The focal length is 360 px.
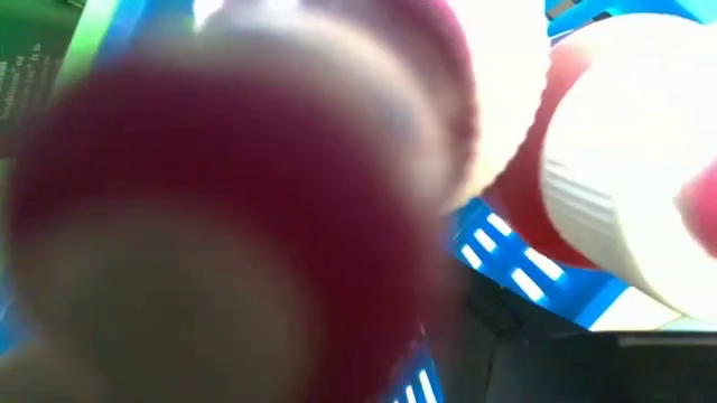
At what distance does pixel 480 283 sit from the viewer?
7.6 cm

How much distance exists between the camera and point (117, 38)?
2.67 inches

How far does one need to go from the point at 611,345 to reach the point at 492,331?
2.5 cm

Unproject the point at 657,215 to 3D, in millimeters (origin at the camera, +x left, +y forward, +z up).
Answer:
(-28, 34, -2)

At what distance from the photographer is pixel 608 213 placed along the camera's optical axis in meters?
0.037

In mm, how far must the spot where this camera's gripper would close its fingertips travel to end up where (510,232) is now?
37

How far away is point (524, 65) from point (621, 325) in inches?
5.87

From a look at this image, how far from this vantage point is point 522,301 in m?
0.068

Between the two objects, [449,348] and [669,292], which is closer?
[669,292]

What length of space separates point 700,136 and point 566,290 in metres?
0.061

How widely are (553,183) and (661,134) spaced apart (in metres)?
0.011

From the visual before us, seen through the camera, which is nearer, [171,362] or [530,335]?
[171,362]

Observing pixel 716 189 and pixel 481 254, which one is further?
pixel 481 254

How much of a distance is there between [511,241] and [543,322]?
0.164 feet

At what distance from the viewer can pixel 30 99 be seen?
86 mm

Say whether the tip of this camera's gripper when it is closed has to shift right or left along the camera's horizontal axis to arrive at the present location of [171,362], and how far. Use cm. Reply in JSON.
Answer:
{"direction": "left", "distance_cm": 2.8}

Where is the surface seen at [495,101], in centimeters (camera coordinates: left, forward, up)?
(-1.4, 3.8, 1.0)

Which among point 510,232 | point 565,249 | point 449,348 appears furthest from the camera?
point 510,232

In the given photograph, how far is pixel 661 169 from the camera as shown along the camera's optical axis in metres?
0.034

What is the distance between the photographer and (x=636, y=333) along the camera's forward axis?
0.036 m

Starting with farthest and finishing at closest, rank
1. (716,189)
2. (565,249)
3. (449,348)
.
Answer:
(449,348), (565,249), (716,189)

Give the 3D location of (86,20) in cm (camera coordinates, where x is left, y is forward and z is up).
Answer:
(4.9, 6.6, 3.3)

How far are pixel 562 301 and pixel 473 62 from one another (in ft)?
0.231

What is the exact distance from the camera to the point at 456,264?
0.087 metres

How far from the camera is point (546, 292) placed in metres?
0.088

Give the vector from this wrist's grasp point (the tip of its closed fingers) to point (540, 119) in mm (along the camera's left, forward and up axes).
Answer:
(-13, -62, 29)
